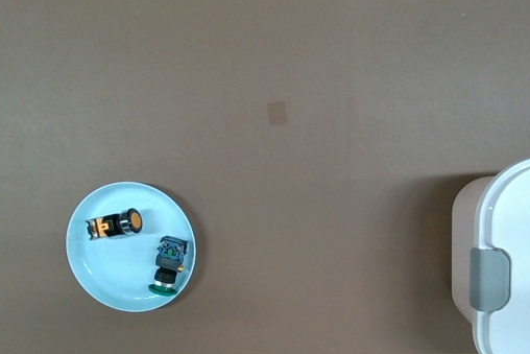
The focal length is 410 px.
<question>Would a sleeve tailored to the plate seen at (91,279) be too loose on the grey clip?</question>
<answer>Yes</answer>
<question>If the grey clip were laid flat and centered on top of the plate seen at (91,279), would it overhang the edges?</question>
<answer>No</answer>
